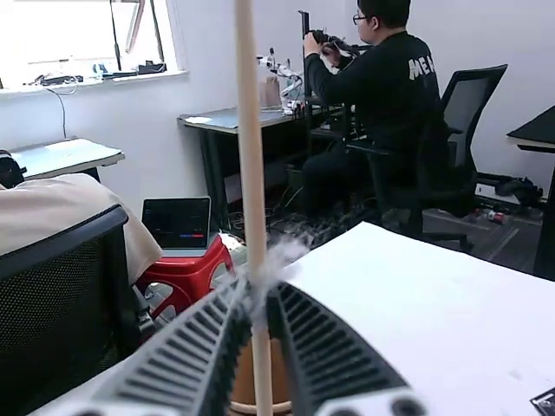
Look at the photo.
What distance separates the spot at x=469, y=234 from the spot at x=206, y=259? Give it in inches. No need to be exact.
55 in
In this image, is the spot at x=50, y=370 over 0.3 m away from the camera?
yes
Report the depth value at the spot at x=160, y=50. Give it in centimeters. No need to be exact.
198 cm
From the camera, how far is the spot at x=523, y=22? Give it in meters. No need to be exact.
1.86 m
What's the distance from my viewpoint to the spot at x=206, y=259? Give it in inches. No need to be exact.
44 in
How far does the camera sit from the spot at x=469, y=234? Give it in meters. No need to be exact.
1.92 m
